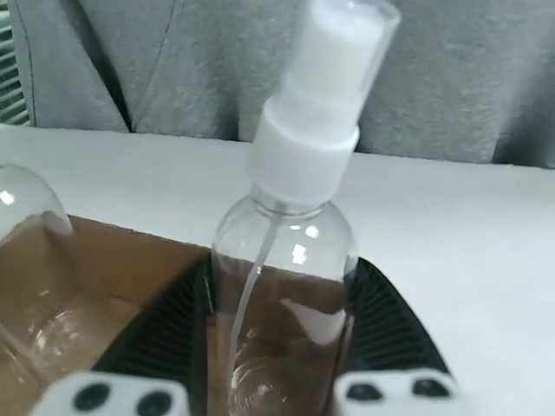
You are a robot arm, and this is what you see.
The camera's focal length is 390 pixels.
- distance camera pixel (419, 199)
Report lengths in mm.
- 309 mm.
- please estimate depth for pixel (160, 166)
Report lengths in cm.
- 34.3 cm.
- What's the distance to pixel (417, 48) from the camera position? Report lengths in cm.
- 28.9 cm.
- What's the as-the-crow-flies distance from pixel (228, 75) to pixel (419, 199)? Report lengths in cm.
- 18.7 cm.
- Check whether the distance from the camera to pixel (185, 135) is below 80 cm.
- Yes.
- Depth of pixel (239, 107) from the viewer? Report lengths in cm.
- 35.3 cm.
